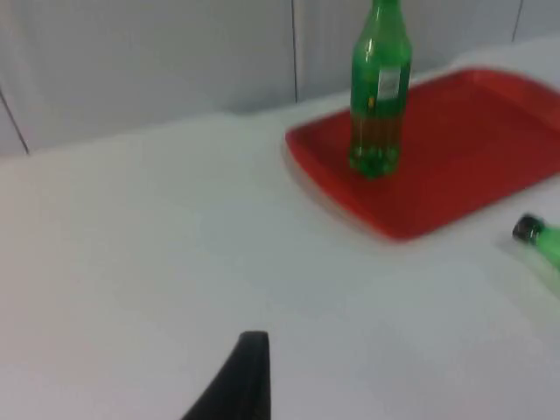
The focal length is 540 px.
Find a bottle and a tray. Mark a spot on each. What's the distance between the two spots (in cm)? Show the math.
Bottle: at (381, 59), depth ~ 55.8 cm
Tray: at (481, 129), depth ~ 73.9 cm
Gap across the image ~ 17.4 cm
Depth gap = 73.9 - 55.8 = 18.1 cm
Straight-line distance = sqrt(gap across the image**2 + depth gap**2) = sqrt(17.4**2 + 18.1**2) = 25.1 cm
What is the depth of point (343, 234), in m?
0.595
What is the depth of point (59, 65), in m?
0.674
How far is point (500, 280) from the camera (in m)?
0.538
